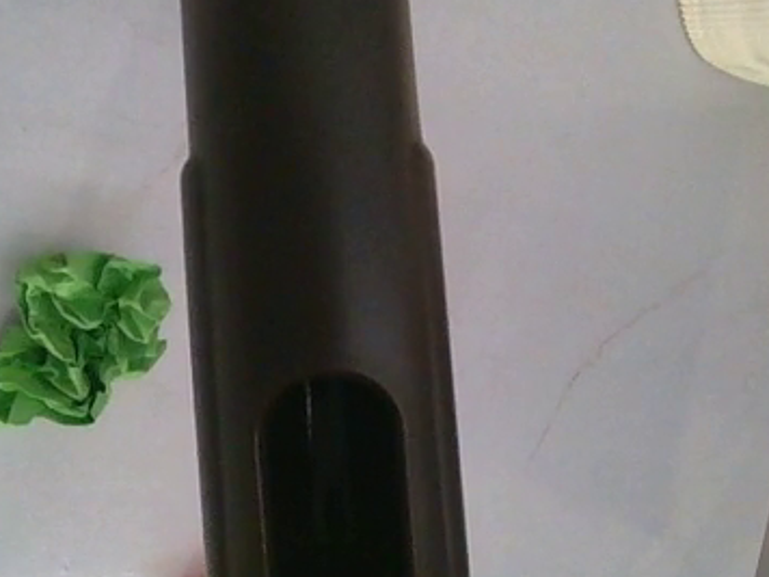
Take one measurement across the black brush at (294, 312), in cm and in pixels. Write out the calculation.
Physical size ~ 2.3 cm
Opposite edges: (191, 319), (443, 303)
Apparent size = sqrt((443 - 191)**2 + (319 - 303)**2) = 253 px
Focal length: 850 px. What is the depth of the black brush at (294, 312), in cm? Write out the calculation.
Distance from the camera = focal length * physical size / apparent size = 850 * 2.3 / 253 = 7.7 cm
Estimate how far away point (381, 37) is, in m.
0.075
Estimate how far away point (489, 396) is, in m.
0.437
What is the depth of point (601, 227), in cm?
47.0
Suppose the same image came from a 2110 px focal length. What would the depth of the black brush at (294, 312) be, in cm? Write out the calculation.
Distance from the camera = focal length * physical size / apparent size = 2110 * 2.3 / 253 = 19.2 cm
